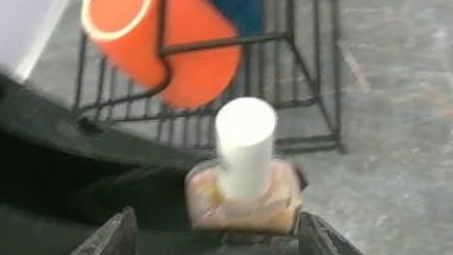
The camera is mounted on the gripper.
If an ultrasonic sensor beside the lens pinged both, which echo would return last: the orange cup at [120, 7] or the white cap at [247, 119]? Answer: The orange cup.
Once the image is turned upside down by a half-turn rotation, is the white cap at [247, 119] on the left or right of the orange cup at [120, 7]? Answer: Left.
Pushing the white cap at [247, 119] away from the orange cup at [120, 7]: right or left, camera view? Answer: Right.
